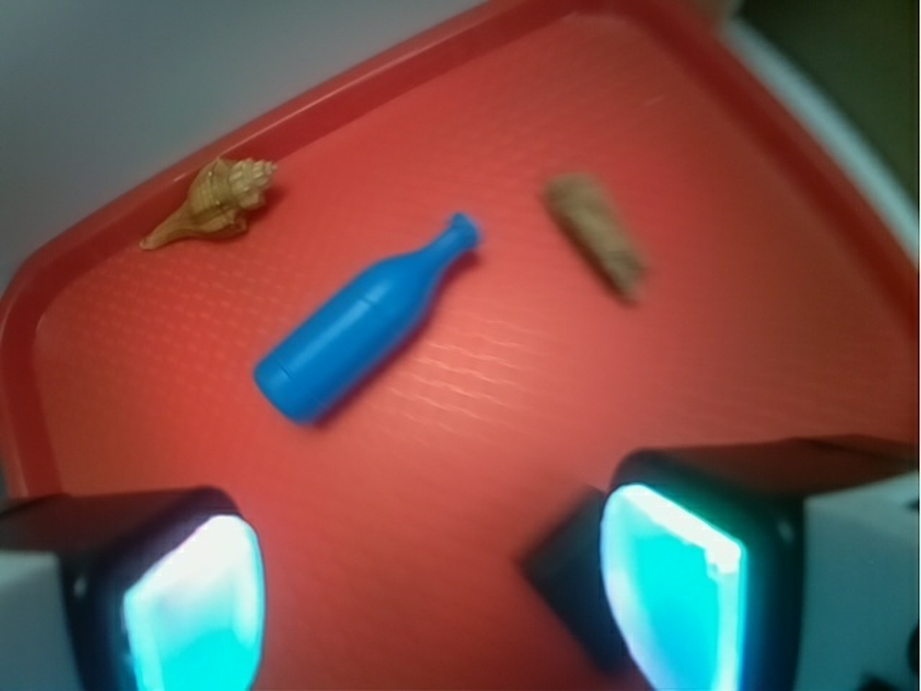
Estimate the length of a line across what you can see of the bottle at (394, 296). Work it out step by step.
True size ≈ 11.5 cm
Endpoints: (274, 404), (475, 225)
Apparent size = √((475 - 274)² + (404 - 225)²) = 269 px
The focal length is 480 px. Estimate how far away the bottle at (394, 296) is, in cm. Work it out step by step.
Distance from the camera = focal length · true size / apparent size = 480 · 11.5 / 269 = 20.5 cm
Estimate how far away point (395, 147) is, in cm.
23.8
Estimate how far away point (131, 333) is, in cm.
22.9
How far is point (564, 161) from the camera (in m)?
0.226
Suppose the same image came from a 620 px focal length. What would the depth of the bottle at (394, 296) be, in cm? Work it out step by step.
Distance from the camera = focal length · true size / apparent size = 620 · 11.5 / 269 = 26.5 cm
